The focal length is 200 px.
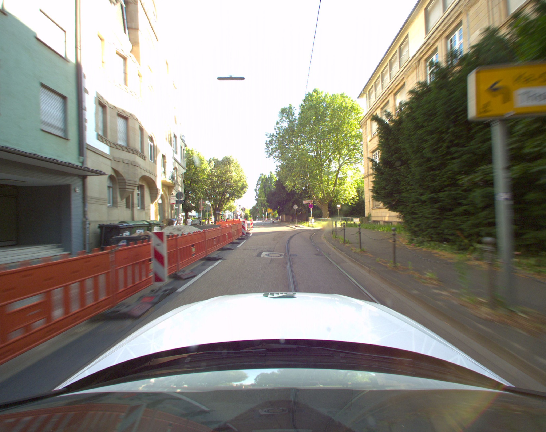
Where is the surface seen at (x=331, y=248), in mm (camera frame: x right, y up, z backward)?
(2615, -1565, -9748)

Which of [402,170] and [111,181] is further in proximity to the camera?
[111,181]

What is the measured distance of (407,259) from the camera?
6126mm

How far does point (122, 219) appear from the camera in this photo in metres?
12.9

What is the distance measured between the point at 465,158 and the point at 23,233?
16.5 meters

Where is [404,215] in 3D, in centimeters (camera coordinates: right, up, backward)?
(564, -2, -900)

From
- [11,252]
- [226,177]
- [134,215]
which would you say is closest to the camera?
[11,252]

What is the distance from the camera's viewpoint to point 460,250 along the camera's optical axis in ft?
21.1

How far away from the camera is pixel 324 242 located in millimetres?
11877

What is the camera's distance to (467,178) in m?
5.22

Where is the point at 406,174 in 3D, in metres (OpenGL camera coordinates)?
(5.13, 1.57, -8.09)

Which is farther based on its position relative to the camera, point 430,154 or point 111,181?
point 111,181

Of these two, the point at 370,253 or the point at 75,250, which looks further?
the point at 75,250

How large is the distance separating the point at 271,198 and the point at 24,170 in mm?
47007

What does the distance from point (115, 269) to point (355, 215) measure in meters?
42.2

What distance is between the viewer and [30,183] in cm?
837

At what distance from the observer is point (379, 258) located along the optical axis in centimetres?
646

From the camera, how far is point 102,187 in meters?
11.0

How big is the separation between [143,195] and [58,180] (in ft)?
23.8

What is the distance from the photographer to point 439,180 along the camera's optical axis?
249 inches

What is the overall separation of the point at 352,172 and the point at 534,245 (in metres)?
32.4

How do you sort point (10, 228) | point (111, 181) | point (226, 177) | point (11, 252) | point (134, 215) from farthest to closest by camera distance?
point (226, 177), point (134, 215), point (111, 181), point (10, 228), point (11, 252)

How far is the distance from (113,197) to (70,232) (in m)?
3.78
